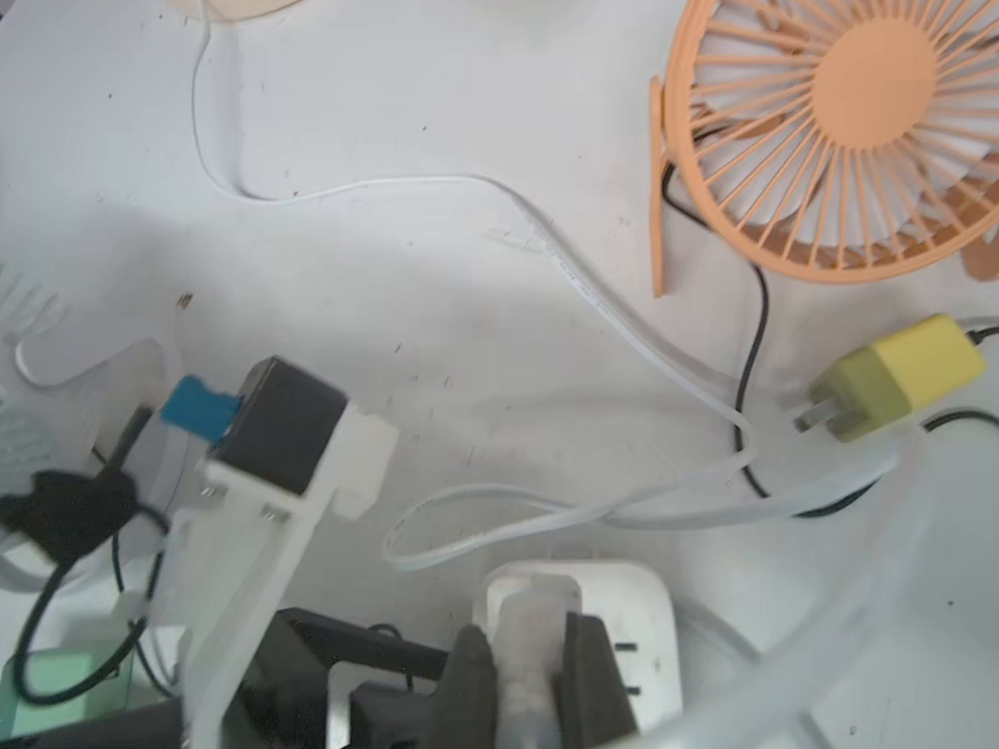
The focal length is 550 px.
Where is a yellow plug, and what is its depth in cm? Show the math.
Pixel: (926, 360)
Edges: (867, 345), (902, 416)
Span in pixels = √((902 − 867)² + (416 − 345)²) = 79 px
Physical span ≈ 2.7 cm
Depth = focal length × physical span / span in pixels = 550 × 2.7 / 79 = 18.8 cm
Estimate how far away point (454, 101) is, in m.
0.32
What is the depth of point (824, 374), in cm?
22.0
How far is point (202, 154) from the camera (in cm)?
34.3
